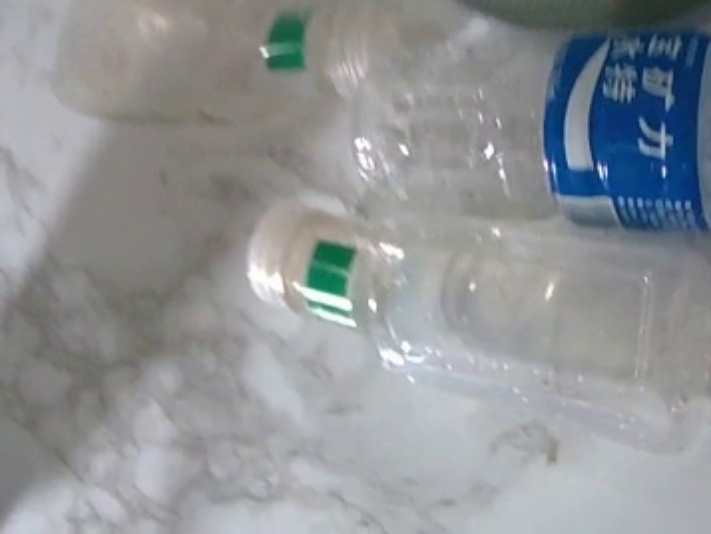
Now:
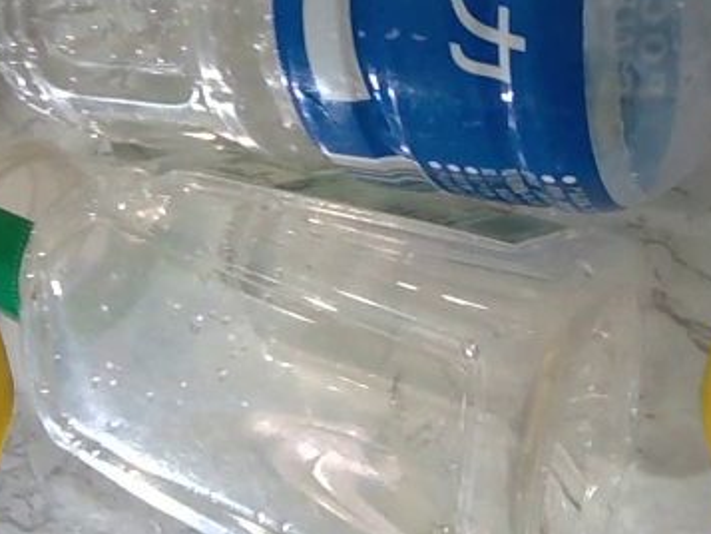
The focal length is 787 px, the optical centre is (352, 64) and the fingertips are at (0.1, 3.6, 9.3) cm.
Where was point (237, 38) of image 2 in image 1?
[514, 142]
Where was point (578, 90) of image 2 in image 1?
[695, 163]
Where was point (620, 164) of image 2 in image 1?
[709, 200]
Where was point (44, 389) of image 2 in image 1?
[385, 333]
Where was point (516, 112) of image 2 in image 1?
[666, 171]
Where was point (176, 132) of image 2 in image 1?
[463, 192]
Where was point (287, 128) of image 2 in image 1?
[535, 186]
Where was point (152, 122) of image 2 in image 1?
[451, 187]
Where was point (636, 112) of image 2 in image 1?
out of view
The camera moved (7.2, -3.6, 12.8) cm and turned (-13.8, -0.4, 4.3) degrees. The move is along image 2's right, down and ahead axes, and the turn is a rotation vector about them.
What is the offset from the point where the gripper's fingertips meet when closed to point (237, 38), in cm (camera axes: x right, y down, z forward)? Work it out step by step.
Same point in image 1: (514, 142)
Lens distortion: small
With the camera's turn undone = (514, 142) rotated by (13.8, 0.4, -4.3) degrees = (519, -61)
Disparity in x = 519 − 237 = 282 px
Pixels from centre = 519 − 352 = 167 px
Depth = (focal length × move right − pixels from centre × move ahead) ÷ disparity = (787 × 7.2 − 167 × 12.8) ÷ 282 = (5666.4 − 2137.6) ÷ 282 = 3528.8 ÷ 282 = 12.5 cm
Right of the camera = (x − centre x) × depth ÷ focal length = (237 − 352) × 12.5 ÷ 787 = -1.8 cm
Down from the camera = (y − centre y) × depth ÷ focal length = (38 − 64) × 12.5 ÷ 787 = -0.4 cm
From the fingertips = (right, down, depth) − fingertips = (-1.8, -0.4, 12.5) − (0.1, 3.6, 9.3) = (-1.9, -4.0, 3.2) cm
If I closed now, would that point be between the fingertips? no
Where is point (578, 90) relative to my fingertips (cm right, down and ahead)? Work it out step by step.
Same point in image 1: (695, 163)
Lens distortion: small
With the camera's turn undone = (695, 163) rotated by (13.8, 0.4, -4.3) degrees = (702, -54)
Disparity in y = -54 − 90 = -144 px
Pixels from centre = -54 − 64 = -118 px
Depth = (focal length × move down − pixels from centre × move ahead) ÷ disparity = (787 × (-3.6) − (-118) × 12.8) ÷ (-144) = (-2833.2 − (-1510.4)) ÷ (-144) = -1322.8 ÷ (-144) = 9.2 cm
Right of the camera = (x − centre x) × depth ÷ focal length = (578 − 352) × 9.2 ÷ 787 = 2.6 cm
Down from the camera = (y − centre y) × depth ÷ focal length = (90 − 64) × 9.2 ÷ 787 = 0.3 cm
From the fingertips = (right, down, depth) − fingertips = (2.6, 0.3, 9.2) − (0.1, 3.6, 9.3) = (2.5, -3.3, -0.1) cm
If I closed now, would that point be between the fingertips? no
